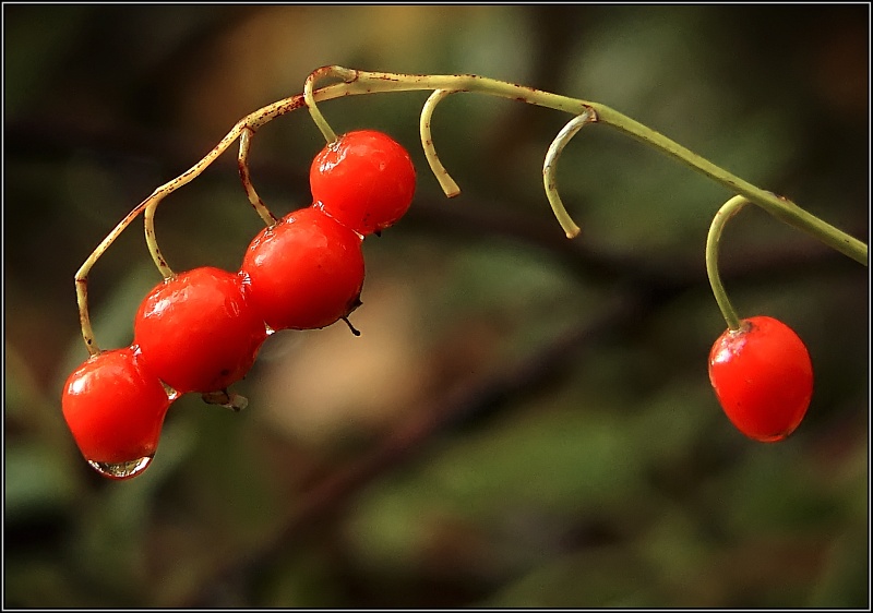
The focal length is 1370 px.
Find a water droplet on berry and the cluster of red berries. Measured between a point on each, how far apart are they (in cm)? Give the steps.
Water droplet on berry: at (121, 468), depth ~ 10.3 cm
Cluster of red berries: at (239, 303), depth ~ 9.6 cm
Offset in the image plane ~ 1.6 cm
Depth offset = 10.3 - 9.6 = 0.7 cm
Total distance = sqrt(offset in the image plane**2 + depth offset**2) = sqrt(1.6**2 + 0.7**2) = 1.7 cm
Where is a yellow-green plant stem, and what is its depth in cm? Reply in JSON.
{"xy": [479, 87], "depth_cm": 9.4}
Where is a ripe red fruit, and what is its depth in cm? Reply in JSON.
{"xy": [199, 331], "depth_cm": 9.4}
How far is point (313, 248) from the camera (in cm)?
9.5
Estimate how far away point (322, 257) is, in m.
0.095
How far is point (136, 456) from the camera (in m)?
0.100
